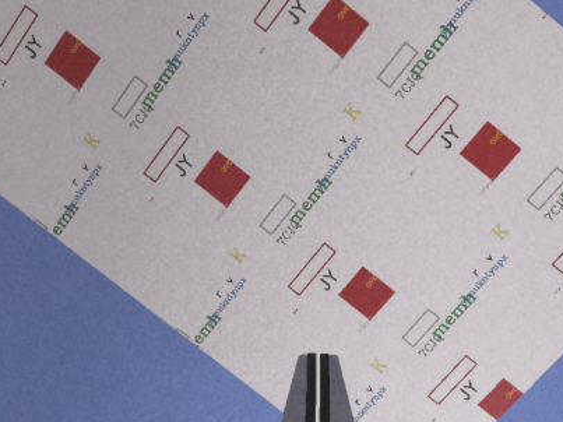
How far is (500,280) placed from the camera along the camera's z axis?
254mm

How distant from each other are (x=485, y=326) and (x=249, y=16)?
0.559ft

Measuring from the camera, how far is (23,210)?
0.924ft

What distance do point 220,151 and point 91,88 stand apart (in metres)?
0.063

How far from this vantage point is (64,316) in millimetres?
290

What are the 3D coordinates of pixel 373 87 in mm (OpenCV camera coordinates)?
(39, -52, 246)

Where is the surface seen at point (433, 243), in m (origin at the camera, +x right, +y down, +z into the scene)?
(0.067, 0.014, 0.256)

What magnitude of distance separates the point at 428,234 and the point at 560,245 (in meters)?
0.057

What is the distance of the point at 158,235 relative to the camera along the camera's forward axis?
274 mm

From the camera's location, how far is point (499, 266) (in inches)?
9.97

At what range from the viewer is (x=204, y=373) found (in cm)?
28.5

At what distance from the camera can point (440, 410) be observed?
0.888 feet

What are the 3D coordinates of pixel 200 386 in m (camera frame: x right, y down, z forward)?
(-0.039, 0.084, 0.287)

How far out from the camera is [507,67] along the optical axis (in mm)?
237

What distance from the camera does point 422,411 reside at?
10.71 inches
